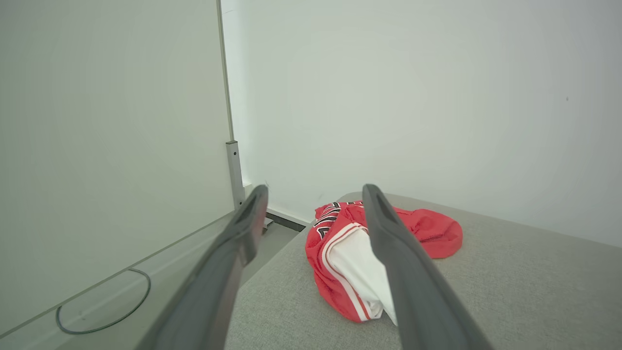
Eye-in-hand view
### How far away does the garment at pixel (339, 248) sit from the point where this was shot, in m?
approx. 0.308m

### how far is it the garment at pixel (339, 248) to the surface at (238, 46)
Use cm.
approx. 90.1cm

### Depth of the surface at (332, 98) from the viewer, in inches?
approx. 29.7in

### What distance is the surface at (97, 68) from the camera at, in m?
approx. 0.528m

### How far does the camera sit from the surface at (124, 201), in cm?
approx. 63.8cm

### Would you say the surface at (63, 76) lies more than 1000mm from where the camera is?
no

